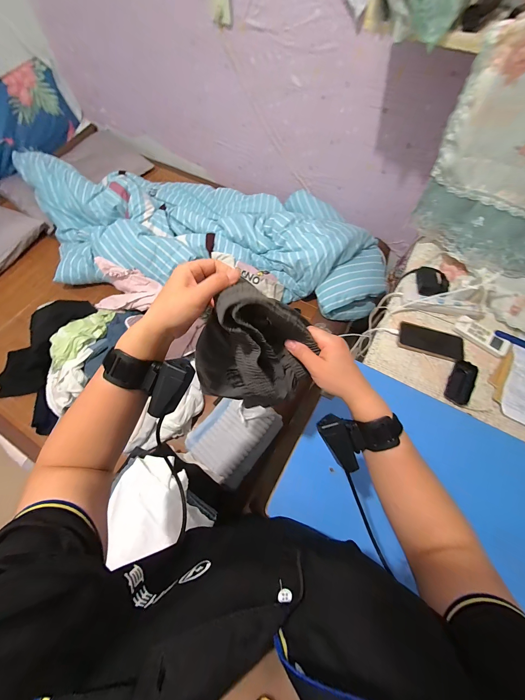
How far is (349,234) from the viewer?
1024mm

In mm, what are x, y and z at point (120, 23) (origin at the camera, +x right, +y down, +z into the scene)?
(-639, -1465, 1177)

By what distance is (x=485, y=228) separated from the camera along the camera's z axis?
685 millimetres

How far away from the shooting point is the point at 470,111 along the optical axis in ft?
1.884

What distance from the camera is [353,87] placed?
2.943 feet

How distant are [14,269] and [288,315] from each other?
1.636m

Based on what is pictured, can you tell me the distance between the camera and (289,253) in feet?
3.429

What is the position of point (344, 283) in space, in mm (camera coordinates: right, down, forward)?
(316, -255, 1023)

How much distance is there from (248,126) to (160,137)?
62.9cm

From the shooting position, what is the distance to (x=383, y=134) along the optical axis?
962mm

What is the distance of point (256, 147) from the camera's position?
4.063 ft

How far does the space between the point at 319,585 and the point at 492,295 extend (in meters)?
0.857

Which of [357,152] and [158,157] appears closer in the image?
[357,152]

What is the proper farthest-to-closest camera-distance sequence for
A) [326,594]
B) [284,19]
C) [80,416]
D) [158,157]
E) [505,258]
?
[158,157], [284,19], [505,258], [80,416], [326,594]

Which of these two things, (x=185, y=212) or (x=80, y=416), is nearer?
(x=80, y=416)

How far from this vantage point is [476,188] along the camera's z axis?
663 mm

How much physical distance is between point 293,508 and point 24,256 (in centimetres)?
168.4

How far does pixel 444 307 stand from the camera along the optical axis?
2.340 ft

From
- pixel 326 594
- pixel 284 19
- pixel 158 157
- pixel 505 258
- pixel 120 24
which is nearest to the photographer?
pixel 326 594

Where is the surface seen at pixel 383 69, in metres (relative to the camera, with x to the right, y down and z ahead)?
(0.379, -0.874, 0.827)

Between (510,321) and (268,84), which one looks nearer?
(510,321)

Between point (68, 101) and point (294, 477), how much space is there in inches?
90.75

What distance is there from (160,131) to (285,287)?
1222 mm
